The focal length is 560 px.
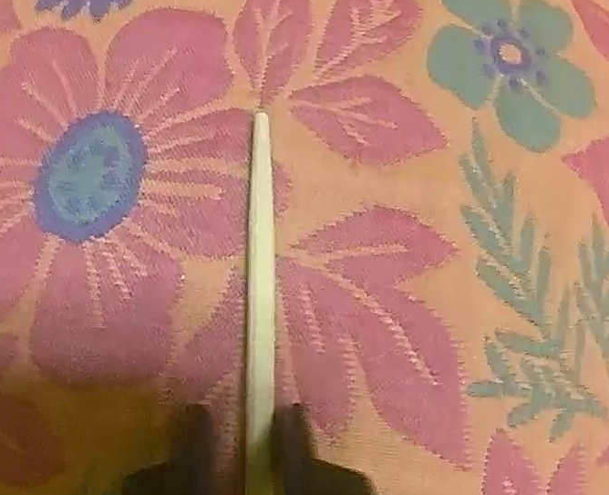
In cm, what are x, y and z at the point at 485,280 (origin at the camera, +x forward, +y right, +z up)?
(14.2, 4.8, -0.8)

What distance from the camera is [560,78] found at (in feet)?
0.55

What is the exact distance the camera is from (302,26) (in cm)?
16.3

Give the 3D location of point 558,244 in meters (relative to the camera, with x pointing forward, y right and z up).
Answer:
(0.147, 0.072, 0.002)

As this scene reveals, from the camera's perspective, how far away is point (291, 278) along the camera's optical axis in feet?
0.45

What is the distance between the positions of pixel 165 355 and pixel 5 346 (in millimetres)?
42

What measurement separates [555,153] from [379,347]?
82 millimetres

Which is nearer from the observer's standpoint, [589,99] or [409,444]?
[409,444]

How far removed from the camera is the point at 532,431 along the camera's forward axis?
0.426 ft

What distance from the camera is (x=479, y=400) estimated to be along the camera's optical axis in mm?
132

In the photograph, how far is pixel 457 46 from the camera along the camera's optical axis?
0.544ft

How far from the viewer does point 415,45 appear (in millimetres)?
164

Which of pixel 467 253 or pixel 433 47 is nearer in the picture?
pixel 467 253

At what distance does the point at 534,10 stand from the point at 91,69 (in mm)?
150

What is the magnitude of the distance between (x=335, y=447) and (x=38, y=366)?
0.07 m

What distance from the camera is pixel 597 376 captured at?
13.6 cm

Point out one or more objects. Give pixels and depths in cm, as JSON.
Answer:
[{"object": "single chopstick", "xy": [259, 283], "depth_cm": 13.5}]
